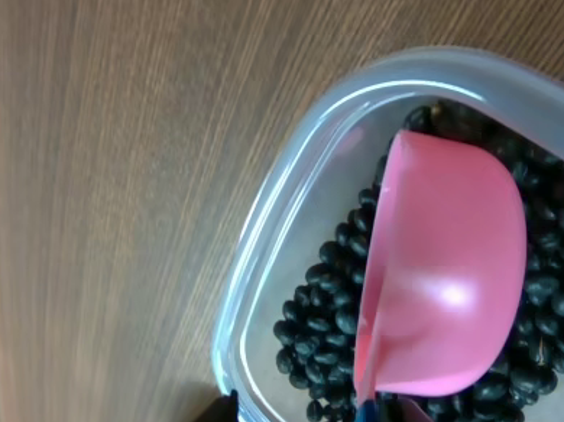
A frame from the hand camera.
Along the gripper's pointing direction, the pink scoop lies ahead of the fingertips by four centimetres.
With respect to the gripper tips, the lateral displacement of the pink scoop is three centimetres to the right.
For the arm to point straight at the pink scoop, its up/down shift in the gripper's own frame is two centimetres up.
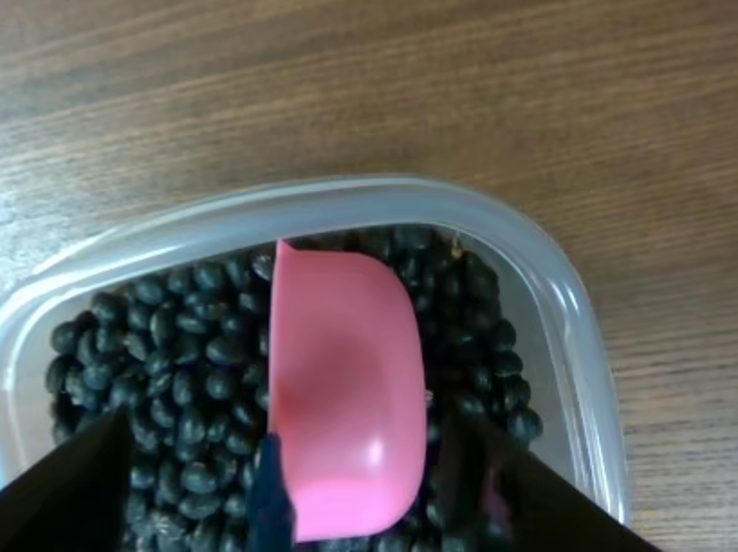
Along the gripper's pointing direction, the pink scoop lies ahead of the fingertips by three centimetres.
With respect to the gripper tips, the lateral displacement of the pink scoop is one centimetre to the right.
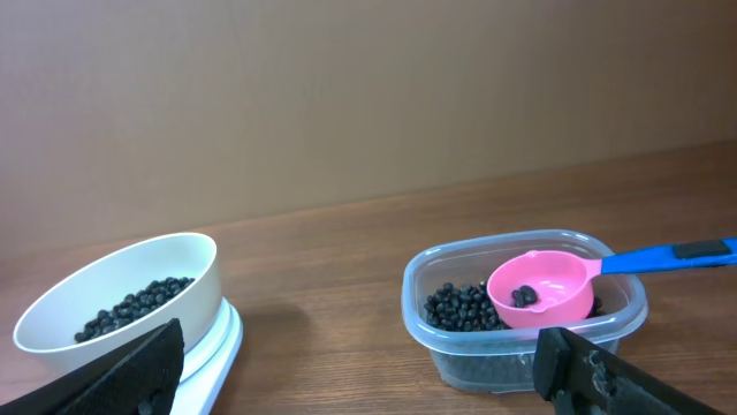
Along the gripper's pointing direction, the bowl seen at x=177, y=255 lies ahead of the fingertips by twenty-eight centimetres.
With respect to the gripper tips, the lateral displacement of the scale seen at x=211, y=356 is fourteen centimetres to the left.
